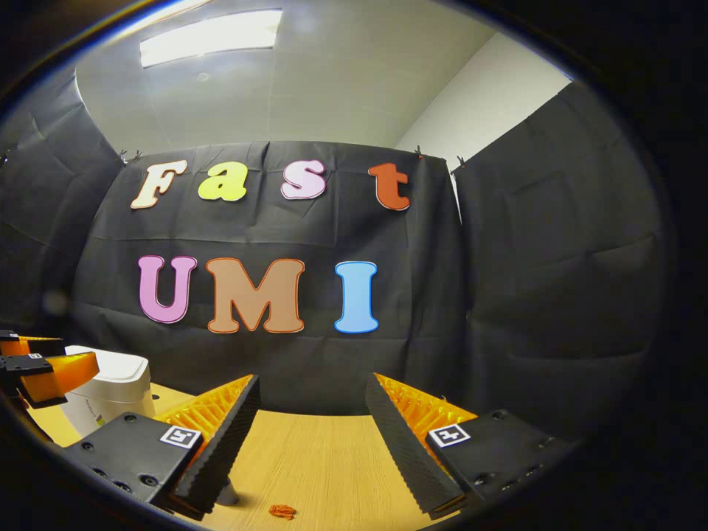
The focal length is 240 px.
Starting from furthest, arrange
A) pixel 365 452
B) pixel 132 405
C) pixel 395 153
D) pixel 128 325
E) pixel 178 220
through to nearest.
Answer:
pixel 395 153, pixel 178 220, pixel 128 325, pixel 365 452, pixel 132 405

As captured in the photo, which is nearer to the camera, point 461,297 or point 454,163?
point 461,297

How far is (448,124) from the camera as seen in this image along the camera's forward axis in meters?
1.495

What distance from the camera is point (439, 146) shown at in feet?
5.101

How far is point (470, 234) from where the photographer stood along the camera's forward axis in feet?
3.320

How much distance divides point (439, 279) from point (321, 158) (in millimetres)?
823

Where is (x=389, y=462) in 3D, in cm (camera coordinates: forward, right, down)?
(39.0, 11.9, 52.0)

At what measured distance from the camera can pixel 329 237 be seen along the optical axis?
2.943ft

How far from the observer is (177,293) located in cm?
73.6

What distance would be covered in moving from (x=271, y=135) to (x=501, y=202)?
2202 millimetres

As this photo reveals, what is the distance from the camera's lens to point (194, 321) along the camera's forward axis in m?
0.723

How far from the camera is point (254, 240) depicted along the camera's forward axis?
0.847 m

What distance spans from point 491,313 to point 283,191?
99.8cm

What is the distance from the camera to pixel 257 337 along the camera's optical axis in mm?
752

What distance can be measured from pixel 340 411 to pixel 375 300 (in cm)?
47.3

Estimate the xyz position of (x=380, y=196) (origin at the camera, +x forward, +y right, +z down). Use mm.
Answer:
(1020, 126, -341)

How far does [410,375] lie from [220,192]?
113.8cm

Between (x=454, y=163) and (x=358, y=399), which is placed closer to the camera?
(x=358, y=399)

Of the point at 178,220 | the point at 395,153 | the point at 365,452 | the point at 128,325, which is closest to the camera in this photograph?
the point at 365,452

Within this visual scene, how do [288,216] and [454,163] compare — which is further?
[454,163]

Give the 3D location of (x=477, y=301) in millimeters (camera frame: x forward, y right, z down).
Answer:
(886, 508, 146)

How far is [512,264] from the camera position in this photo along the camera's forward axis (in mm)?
794

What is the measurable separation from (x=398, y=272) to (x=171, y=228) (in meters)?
0.951
